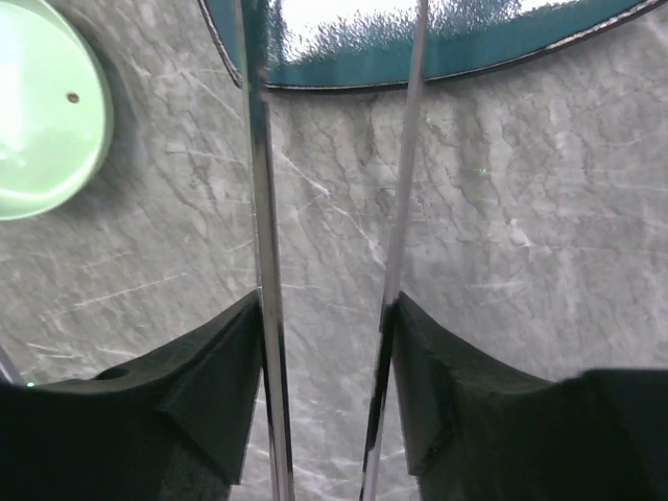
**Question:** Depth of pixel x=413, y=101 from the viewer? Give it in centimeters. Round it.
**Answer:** 19 cm

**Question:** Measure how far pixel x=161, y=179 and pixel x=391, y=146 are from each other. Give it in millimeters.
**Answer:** 125 mm

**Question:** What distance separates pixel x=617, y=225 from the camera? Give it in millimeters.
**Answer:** 196 mm

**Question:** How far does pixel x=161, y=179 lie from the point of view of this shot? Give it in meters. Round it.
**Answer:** 0.22 m

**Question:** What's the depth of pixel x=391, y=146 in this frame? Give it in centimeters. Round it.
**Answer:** 20 cm

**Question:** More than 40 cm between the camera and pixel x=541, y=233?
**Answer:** no

